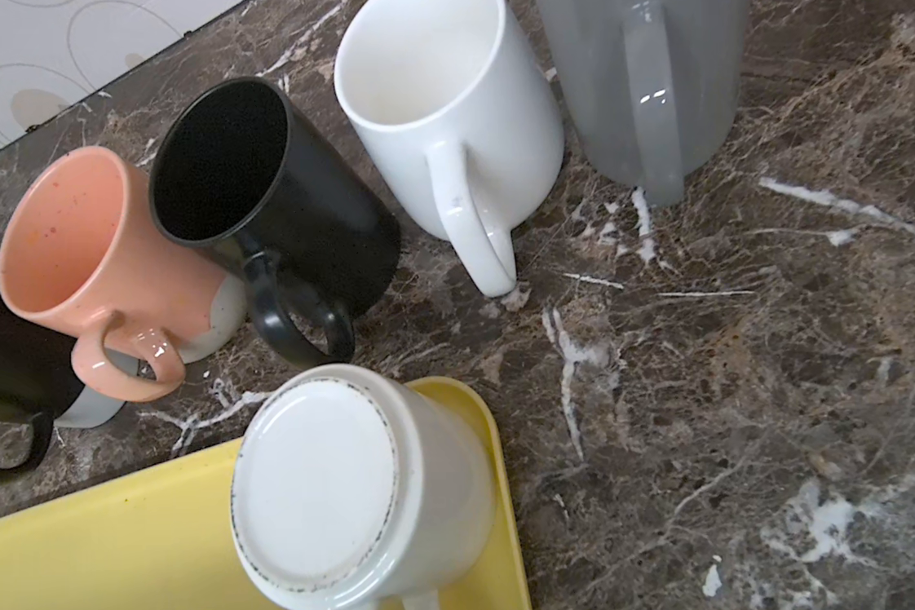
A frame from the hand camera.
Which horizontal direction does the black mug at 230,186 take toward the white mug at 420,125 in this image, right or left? Right.
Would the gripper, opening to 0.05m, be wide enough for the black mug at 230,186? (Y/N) N.
